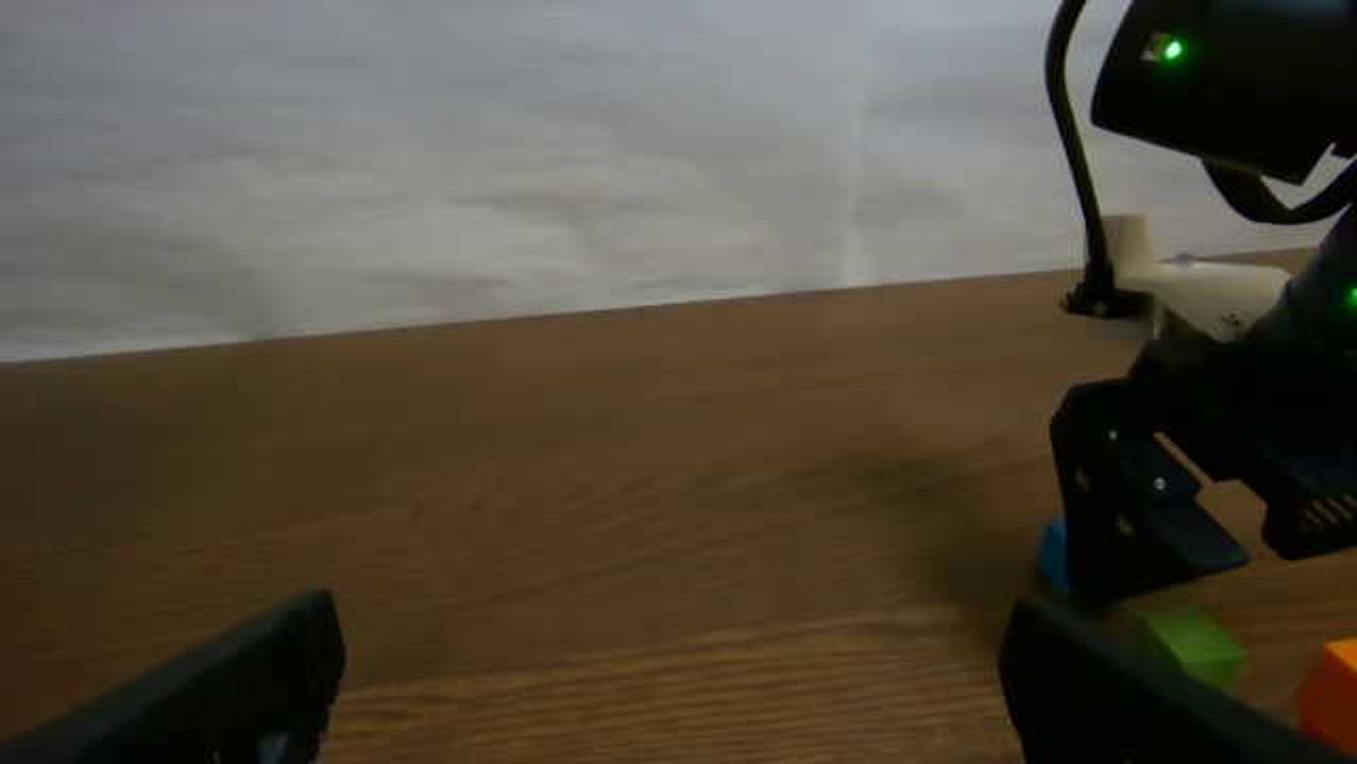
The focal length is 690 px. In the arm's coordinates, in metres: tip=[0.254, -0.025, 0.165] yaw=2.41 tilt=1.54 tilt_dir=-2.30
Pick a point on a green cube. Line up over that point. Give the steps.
Green cube: pixel (1179, 635)
Going straight down, the gripper lands: below the picture
Offset right in the picture ≈ 0.191 m
Offset up in the picture ≈ 0.136 m
Picture right, in the arm's axes = (cos(yaw), sin(yaw)) = (cos(2.41), sin(2.41)) = (-0.744, 0.668)
Picture up, in the arm's axes = (-sin(yaw), cos(yaw)) = (-0.668, -0.744)
Move = offset right * picture right + offset up * picture up = 0.191 * (-0.744, 0.668) + 0.136 * (-0.668, -0.744) = (-0.233, 0.026) m
Target = tip + move = (0.254, -0.025) + (-0.233, 0.026) = (0.021, 0.001) m
Distance to move = sqrt((-0.233)^2 + 0.026^2) = 0.234 m
Already lined up (within 0.02 m)? 0.234 >= 0.02, so no
